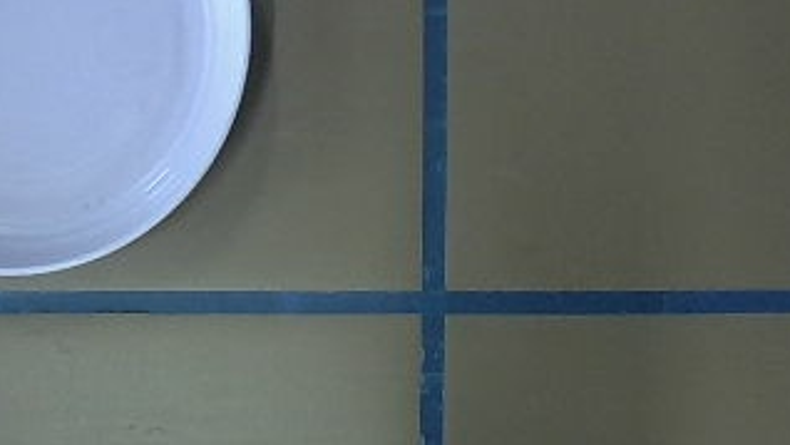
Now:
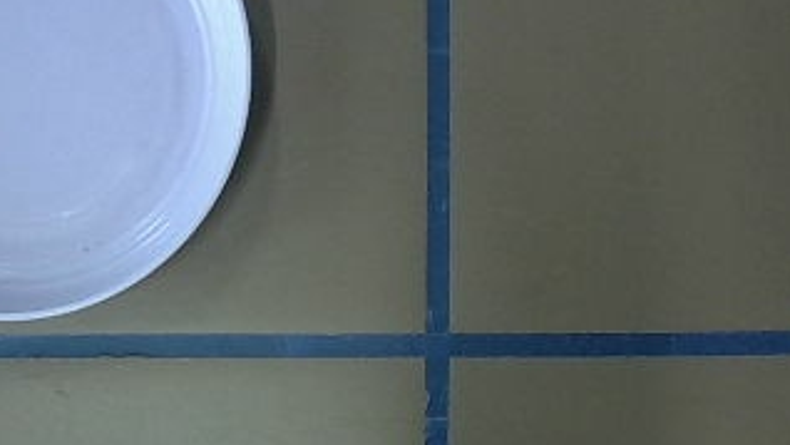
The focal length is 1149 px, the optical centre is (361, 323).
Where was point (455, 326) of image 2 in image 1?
[451, 284]
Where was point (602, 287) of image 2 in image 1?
[595, 246]
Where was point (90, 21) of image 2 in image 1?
out of view
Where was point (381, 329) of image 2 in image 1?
[377, 287]
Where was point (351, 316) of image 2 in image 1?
[348, 274]
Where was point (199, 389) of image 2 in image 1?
[199, 345]
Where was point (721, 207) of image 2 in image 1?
[713, 167]
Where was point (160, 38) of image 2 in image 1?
out of view
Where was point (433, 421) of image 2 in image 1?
[428, 377]
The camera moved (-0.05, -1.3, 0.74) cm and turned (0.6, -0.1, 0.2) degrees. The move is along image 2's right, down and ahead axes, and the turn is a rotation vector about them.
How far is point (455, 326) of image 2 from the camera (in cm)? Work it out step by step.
Match in image 1: (451, 284)
Lens distortion: small
With the camera's turn undone = (451, 284) rotated by (-0.6, 0.1, -0.2) degrees = (453, 296)
Shift in y = 296 - 326 = -30 px
Pixels from centre = 296 - 323 = -27 px
Depth = (focal length · move down - pixels from centre · move ahead) / shift = (1149 · (-1.3) - (-27) · 0.74) / (-30) = (-1493.7 - (-19.98)) / (-30) = -1473.72 / (-30) = 49.1 cm
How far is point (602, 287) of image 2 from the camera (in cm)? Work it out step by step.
Match in image 1: (595, 246)
Lens distortion: small
With the camera's turn undone = (595, 246) rotated by (-0.6, 0.1, -0.2) degrees = (597, 257)
Shift in y = 257 - 287 = -30 px
Pixels from centre = 257 - 323 = -66 px
Depth = (focal length · move down - pixels from centre · move ahead) / shift = (1149 · (-1.3) - (-66) · 0.74) / (-30) = (-1493.7 - (-48.84)) / (-30) = -1444.86 / (-30) = 48.2 cm
